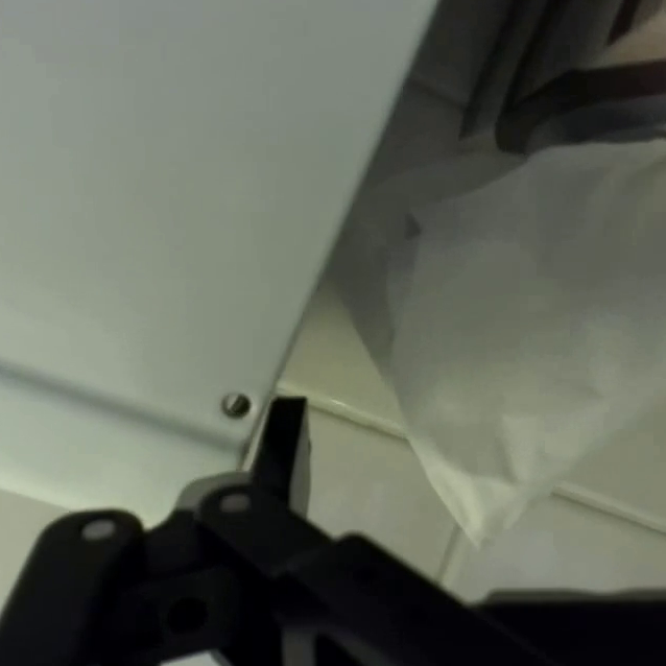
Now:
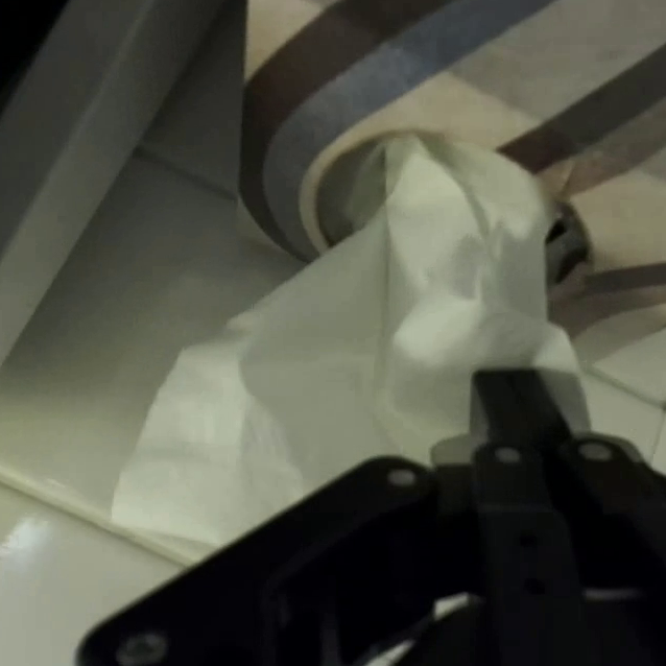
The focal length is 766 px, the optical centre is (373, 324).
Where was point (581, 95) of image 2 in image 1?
out of view
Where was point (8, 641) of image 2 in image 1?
hidden
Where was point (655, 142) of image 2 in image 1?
out of view
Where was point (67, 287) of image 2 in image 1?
hidden
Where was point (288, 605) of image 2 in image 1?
on the gripper
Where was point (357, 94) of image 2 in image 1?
out of view
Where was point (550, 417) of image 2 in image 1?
on the gripper
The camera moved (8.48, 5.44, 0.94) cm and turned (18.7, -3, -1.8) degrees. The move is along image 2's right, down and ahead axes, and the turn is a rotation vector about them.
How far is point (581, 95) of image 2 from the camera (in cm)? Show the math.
Same point in image 1: out of view, so can't triangulate
Depth by eye ≈ 14.0 cm
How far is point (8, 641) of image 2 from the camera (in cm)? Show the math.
Same point in image 1: hidden, so can't triangulate
Depth by eye ≈ 20.9 cm
